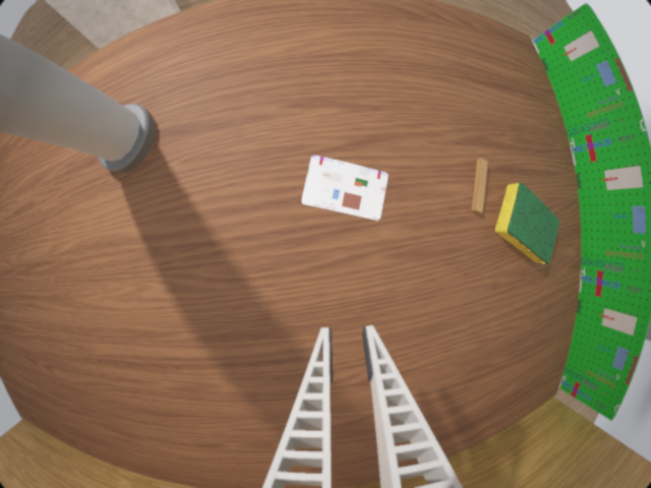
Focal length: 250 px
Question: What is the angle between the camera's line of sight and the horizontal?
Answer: Roughly 84°

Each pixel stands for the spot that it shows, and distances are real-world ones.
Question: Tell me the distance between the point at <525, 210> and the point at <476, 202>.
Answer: Roughly 3.1 inches

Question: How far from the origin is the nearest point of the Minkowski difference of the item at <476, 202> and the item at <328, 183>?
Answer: Roughly 4.7 inches

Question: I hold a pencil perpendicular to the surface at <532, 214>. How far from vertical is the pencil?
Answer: Roughly 0°

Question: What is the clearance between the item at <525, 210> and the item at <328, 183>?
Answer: Roughly 6.5 inches

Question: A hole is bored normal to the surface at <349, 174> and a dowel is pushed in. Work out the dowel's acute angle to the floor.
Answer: Roughly 90°

